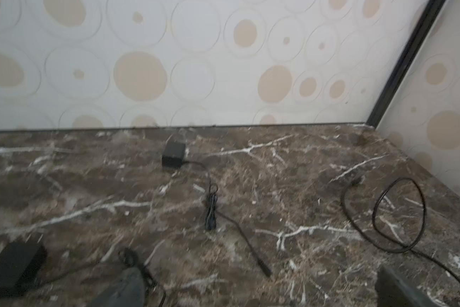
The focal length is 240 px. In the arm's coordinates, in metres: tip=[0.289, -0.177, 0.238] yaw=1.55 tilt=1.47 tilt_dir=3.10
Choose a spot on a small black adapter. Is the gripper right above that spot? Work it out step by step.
Small black adapter: at (8, 278)
Spot straight below the gripper: below the picture
Error right in the picture ≈ -0.215 m
Error up in the picture ≈ 0.090 m
Picture right, in the arm's axes = (cos(yaw), sin(yaw)) = (cos(1.55), sin(1.55)) = (0.021, 1.000)
Picture up, in the arm's axes = (-sin(yaw), cos(yaw)) = (-1.000, 0.021)
Move = error right * picture right + error up * picture up = -0.215 * (0.021, 1.000) + 0.090 * (-1.000, 0.021) = (-0.095, -0.213) m
New position = tip + move = (0.289, -0.177) + (-0.095, -0.213) = (0.194, -0.390) m
Length of the move = sqrt((-0.095)^2 + (-0.213)^2) = 0.233 m
Lined up (within 0.02 m)? 0.233 >= 0.02, so no
